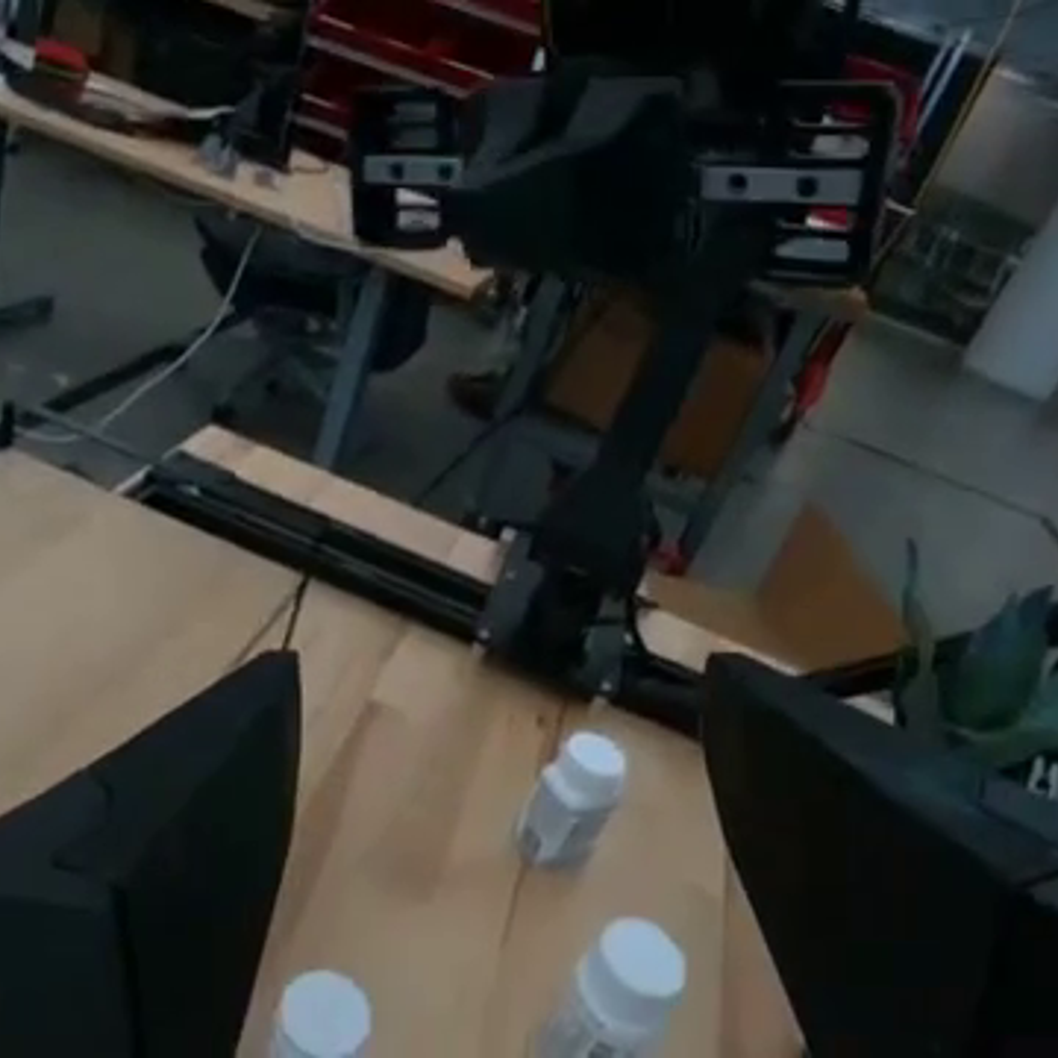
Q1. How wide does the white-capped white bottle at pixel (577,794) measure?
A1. 4.7cm.

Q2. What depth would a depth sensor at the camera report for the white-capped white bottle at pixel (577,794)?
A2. 58.5cm.

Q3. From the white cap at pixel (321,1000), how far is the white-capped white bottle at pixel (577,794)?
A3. 23.2cm.

